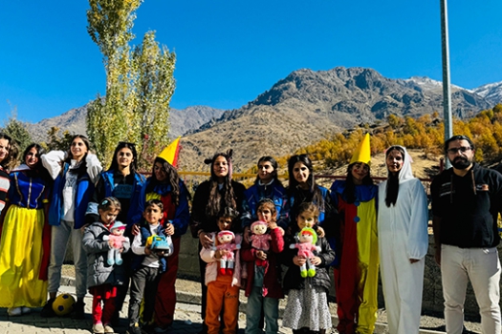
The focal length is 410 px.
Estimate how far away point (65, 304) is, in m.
4.789
